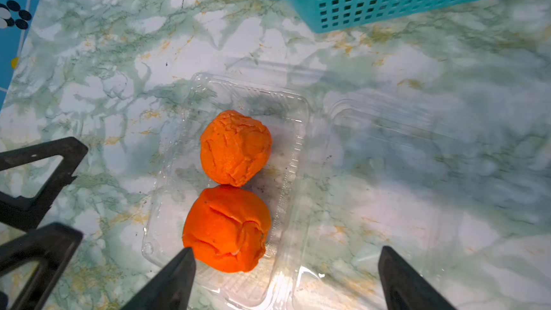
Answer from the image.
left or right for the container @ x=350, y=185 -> Right
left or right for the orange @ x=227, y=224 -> Left
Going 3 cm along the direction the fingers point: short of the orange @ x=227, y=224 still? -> Yes
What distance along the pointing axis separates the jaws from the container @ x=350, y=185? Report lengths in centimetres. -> Roughly 11.0 cm
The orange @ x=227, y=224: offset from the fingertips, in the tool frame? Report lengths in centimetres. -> Left: 4.3 cm / down: 4.8 cm / forward: 6.2 cm
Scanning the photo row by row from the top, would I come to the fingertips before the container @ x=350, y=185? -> No
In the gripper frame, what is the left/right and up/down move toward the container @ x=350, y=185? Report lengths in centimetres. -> Right: 6.9 cm / down: 4.8 cm
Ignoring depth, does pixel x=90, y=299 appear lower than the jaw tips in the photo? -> Yes
